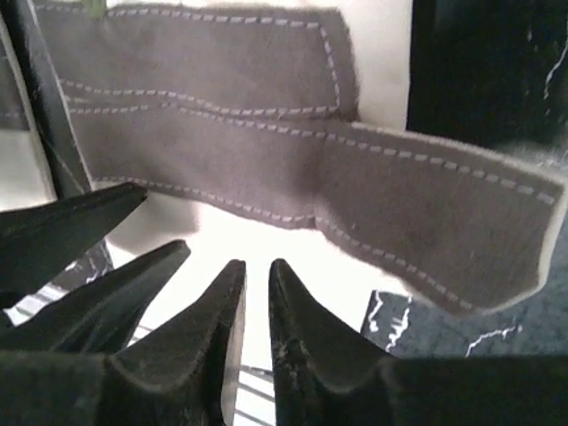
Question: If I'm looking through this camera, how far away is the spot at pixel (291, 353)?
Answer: 8.1 cm

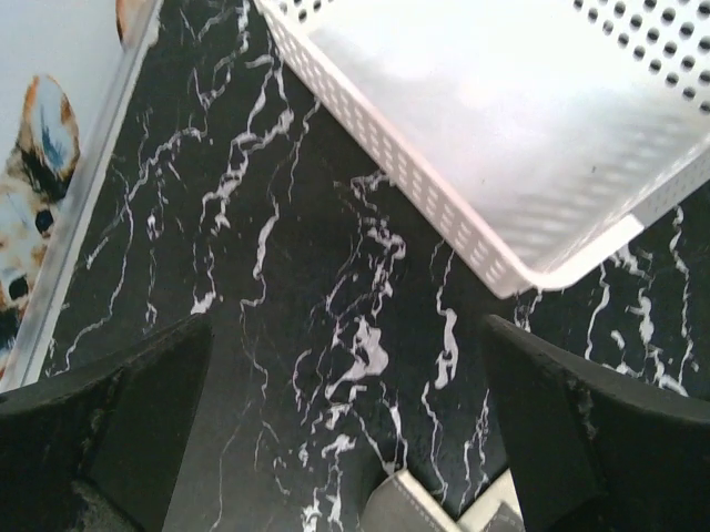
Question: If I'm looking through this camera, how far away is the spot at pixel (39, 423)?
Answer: 6.8 cm

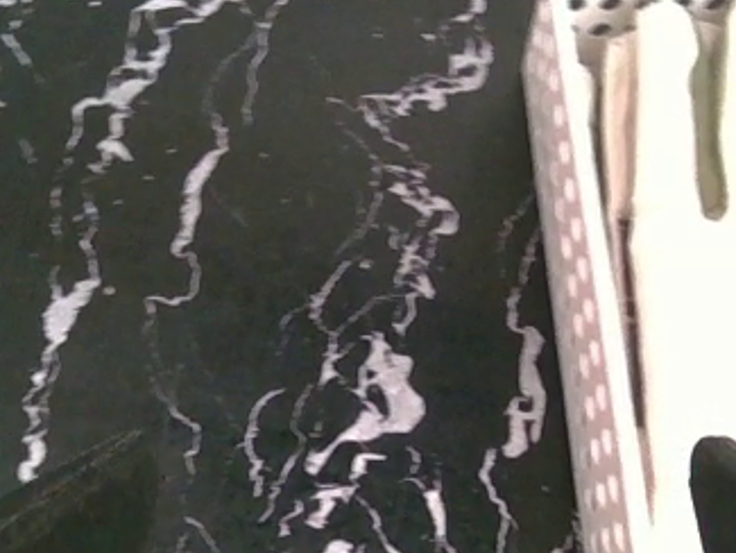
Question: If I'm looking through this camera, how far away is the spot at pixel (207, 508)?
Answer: 31.8 cm

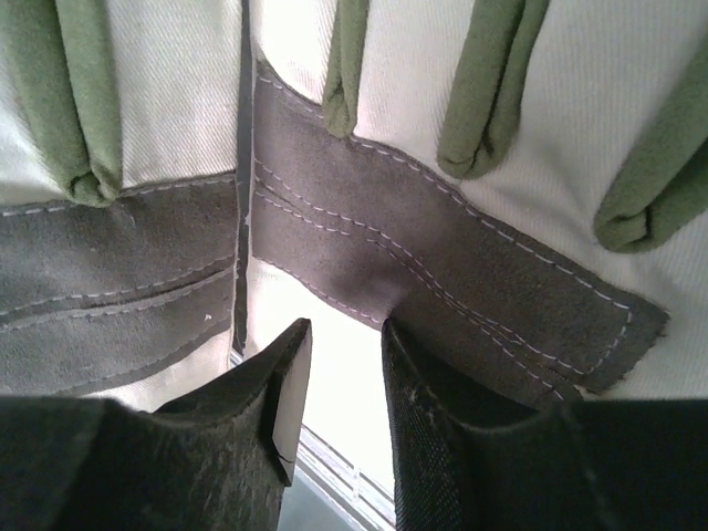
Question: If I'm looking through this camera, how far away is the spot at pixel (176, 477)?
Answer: 4.8 cm

